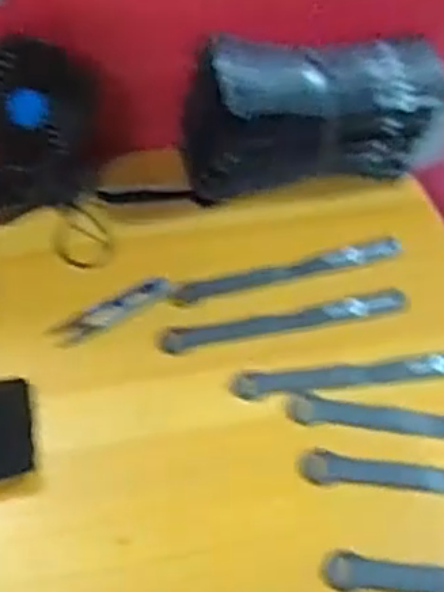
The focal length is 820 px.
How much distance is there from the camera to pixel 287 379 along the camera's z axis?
1.991ft

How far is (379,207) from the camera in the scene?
73.5 cm

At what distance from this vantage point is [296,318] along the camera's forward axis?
66.3cm

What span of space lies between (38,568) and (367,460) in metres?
0.232

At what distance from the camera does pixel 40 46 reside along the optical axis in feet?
2.148

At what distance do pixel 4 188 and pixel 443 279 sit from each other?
1.220 ft

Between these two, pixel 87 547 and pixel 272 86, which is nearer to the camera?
pixel 87 547

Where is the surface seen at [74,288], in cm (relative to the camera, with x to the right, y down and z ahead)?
(-11.9, -0.6, 65.6)

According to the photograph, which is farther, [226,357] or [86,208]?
[86,208]

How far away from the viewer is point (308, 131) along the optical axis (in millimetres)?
725

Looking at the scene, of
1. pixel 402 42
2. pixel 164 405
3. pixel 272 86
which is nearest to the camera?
pixel 164 405

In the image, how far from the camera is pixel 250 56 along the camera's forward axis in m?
0.706

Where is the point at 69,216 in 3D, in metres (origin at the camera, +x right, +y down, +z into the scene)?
(-0.133, -0.069, 0.718)

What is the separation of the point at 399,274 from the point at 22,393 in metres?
0.321

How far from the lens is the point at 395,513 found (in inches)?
20.73

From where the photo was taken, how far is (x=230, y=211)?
741mm

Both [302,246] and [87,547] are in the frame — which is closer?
[87,547]

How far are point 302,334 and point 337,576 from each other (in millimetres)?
203

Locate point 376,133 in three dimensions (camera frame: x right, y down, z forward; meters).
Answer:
(0.134, -0.140, 0.741)

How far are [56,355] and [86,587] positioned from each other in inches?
6.99

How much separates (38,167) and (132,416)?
244mm

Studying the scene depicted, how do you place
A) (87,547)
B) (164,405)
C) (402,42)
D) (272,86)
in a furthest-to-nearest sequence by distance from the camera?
(402,42) > (272,86) > (164,405) > (87,547)

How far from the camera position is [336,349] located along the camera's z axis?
2.069 ft
